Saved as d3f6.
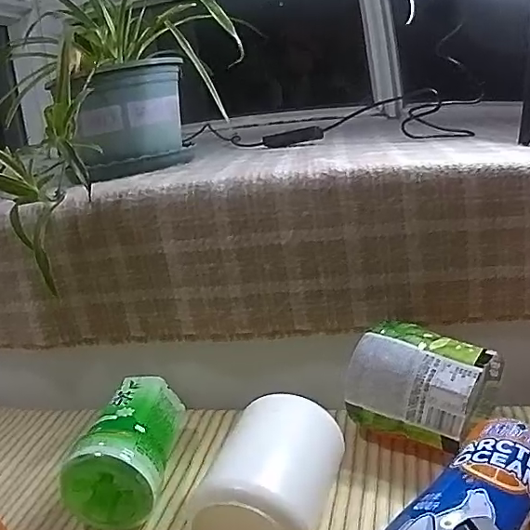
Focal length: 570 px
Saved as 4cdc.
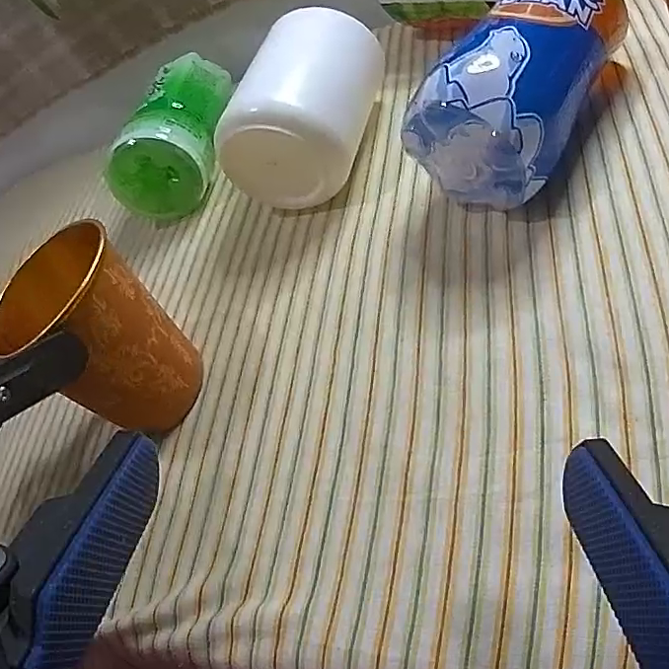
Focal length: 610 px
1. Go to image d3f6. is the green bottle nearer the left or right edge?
Left.
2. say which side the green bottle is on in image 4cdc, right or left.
Left.
